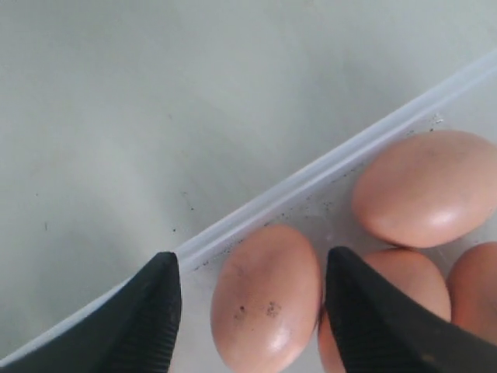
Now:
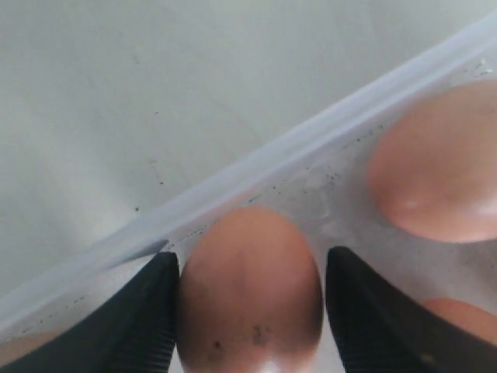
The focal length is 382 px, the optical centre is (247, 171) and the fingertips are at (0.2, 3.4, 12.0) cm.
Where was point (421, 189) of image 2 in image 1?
[390, 209]
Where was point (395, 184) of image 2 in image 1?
[372, 207]
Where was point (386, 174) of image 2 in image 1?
[363, 199]
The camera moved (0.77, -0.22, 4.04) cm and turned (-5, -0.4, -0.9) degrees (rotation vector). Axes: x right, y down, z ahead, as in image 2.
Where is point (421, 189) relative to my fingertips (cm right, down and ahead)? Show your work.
Same point in image 1: (390, 209)
Lens distortion: small
With the camera's turn undone = (390, 209) rotated by (5, 0.4, 0.9) degrees = (392, 178)
Parallax in x = 392 - 421 = -29 px
Pixels from centre = 392 - 247 = 145 px
Depth = (focal length * move right - pixels from centre * move ahead) / parallax = (382 * 0.77 - 145 * 4.04) / (-29) = (294.14 - 585.8) / (-29) = -291.66 / (-29) = 10.1 cm
Right of the camera = (x - centre x) * depth / focal length = (421 - 247) * 10.1 / 382 = 4.6 cm
Down from the camera = (y - centre y) * depth / focal length = (189 - 171) * 10.1 / 382 = 0.5 cm
Offset = (right, down, depth) - fingertips = (4.6, 0.5, 10.1) - (0.2, 3.4, 12.0) = (4.4, -2.9, -1.9) cm
Between the fingers? no
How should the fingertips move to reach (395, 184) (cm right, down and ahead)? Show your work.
Same point in image 1: (372, 207)
Lens distortion: small
With the camera's turn undone = (372, 207) rotated by (5, 0.4, 0.9) degrees = (374, 176)
Parallax in x = 374 - 395 = -21 px
Pixels from centre = 374 - 247 = 127 px
Depth = (focal length * move right - pixels from centre * move ahead) / parallax = (382 * 0.77 - 127 * 4.04) / (-21) = (294.14 - 513.08) / (-21) = -218.94 / (-21) = 10.4 cm
Right of the camera = (x - centre x) * depth / focal length = (395 - 247) * 10.4 / 382 = 4.0 cm
Down from the camera = (y - centre y) * depth / focal length = (184 - 171) * 10.4 / 382 = 0.4 cm
Offset = (right, down, depth) - fingertips = (4.0, 0.4, 10.4) - (0.2, 3.4, 12.0) = (3.8, -3.0, -1.6) cm
Between the fingers? no
